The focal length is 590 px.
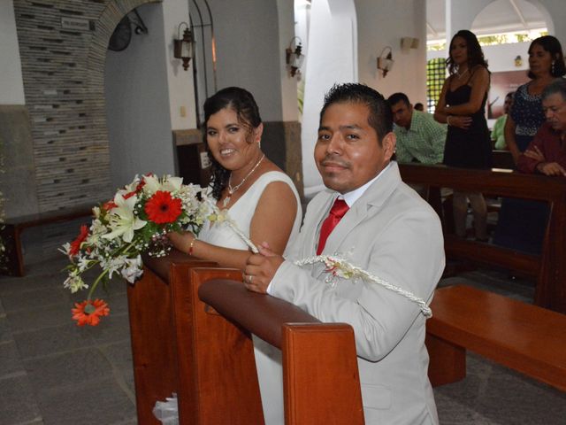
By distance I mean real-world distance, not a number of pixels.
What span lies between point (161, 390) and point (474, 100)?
3534 millimetres

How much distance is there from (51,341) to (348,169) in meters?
3.06

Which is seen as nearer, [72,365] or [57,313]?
[72,365]

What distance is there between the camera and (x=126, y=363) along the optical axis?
3486 mm

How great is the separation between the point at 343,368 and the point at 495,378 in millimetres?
2423

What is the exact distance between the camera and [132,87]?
773 centimetres

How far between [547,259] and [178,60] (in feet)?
16.9

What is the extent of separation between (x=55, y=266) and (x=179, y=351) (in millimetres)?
4745

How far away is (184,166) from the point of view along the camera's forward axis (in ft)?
24.4

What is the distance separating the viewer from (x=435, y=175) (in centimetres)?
457

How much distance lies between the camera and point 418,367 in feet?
4.73

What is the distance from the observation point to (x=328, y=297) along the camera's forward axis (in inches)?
50.5

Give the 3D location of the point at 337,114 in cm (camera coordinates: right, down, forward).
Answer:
(14, -25, 150)

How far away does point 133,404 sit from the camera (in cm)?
299

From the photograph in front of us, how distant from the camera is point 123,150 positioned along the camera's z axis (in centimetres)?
807

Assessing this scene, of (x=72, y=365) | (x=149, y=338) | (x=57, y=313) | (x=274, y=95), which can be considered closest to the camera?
(x=149, y=338)

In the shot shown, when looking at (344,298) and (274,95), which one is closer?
(344,298)

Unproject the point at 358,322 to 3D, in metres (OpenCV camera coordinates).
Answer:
(0.16, 0.23, 1.26)

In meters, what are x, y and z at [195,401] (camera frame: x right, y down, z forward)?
(-0.23, 0.49, 1.54)

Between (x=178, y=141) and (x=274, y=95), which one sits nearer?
(x=178, y=141)

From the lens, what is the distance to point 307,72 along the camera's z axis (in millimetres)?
12008

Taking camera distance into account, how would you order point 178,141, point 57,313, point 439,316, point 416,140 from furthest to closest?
point 178,141 > point 416,140 > point 57,313 > point 439,316

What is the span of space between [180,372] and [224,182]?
1169 millimetres
